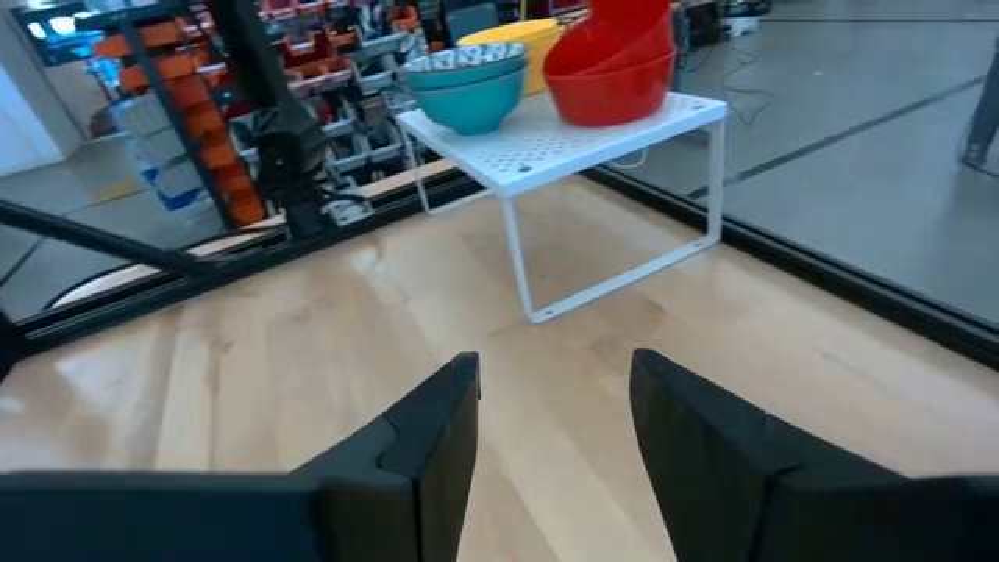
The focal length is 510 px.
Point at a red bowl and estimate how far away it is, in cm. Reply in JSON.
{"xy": [612, 99], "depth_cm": 41.7}
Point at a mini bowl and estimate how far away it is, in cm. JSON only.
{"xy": [470, 108], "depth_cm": 45.1}
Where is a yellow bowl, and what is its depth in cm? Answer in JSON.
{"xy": [536, 32], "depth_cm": 59.5}
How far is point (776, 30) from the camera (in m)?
4.608
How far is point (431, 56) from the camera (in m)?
0.514
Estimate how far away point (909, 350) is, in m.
0.343
